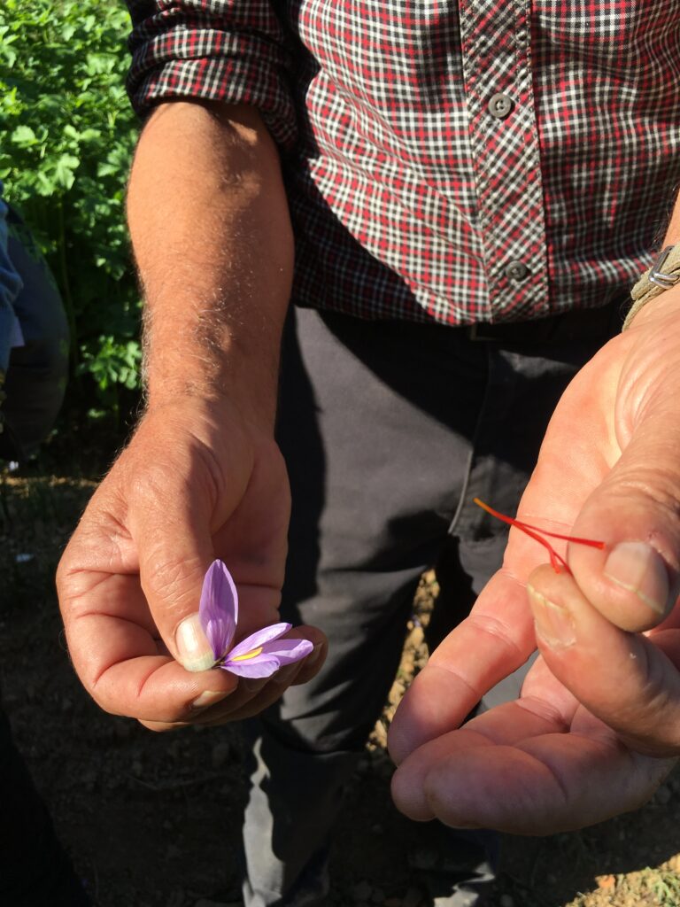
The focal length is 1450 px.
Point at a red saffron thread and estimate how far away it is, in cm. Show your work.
Pixel: (539, 534)
Edge pixels: (473, 499), (600, 549)
Size in pixels = sqrt((600 - 473)**2 + (549 - 499)**2) = 136 px
Actual size ~ 3.6 cm
Distance from the camera = focal length * actual size / size in pixels = 1450 * 3.6 / 136 = 38.4 cm
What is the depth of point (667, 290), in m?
0.401
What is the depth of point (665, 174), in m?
0.466
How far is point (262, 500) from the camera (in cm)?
40.7
